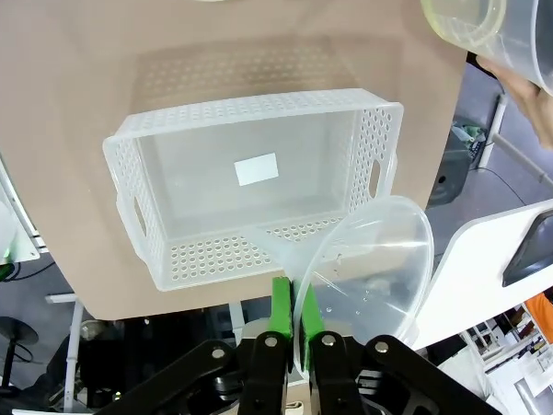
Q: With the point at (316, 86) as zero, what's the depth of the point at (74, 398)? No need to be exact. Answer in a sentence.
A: The point at (74, 398) sits 0.85 m further back.
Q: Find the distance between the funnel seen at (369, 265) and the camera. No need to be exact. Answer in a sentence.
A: I'd estimate 0.17 m.
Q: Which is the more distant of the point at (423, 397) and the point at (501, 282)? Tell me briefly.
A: The point at (501, 282).
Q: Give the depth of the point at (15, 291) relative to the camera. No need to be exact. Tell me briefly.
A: 1.44 m from the camera.
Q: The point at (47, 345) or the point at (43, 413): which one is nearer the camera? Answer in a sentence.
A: The point at (43, 413) is nearer the lens.
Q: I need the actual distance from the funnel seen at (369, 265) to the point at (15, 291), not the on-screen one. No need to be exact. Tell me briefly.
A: ~2.04 m
